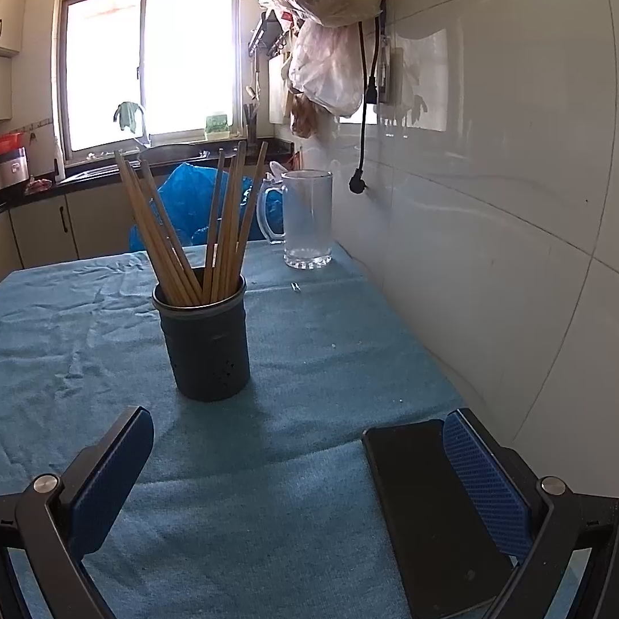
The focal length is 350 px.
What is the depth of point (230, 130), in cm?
188.4
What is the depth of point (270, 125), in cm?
178.7
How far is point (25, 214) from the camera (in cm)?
128.2
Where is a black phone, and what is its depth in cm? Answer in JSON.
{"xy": [436, 524], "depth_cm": 19.0}
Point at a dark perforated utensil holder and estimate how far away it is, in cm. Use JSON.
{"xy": [206, 338], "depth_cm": 27.4}
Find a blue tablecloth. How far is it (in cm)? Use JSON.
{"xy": [305, 370], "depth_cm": 35.0}
